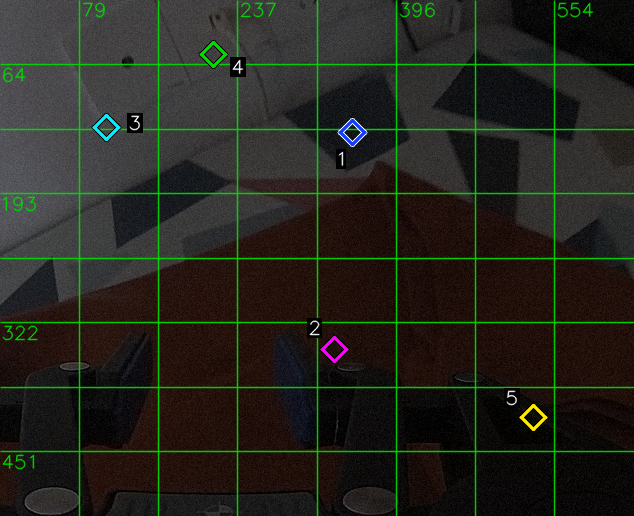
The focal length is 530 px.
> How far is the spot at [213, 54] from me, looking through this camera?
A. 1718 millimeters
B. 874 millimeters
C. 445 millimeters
C
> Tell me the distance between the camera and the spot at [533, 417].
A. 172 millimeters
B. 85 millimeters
B
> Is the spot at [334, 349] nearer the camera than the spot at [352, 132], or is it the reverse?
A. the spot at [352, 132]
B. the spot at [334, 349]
B
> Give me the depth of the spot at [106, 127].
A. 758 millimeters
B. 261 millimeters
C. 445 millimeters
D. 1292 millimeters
C
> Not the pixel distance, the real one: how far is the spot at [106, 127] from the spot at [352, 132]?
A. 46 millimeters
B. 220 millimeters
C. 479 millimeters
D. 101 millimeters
B
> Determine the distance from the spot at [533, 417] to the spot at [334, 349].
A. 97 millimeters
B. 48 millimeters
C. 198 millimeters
C
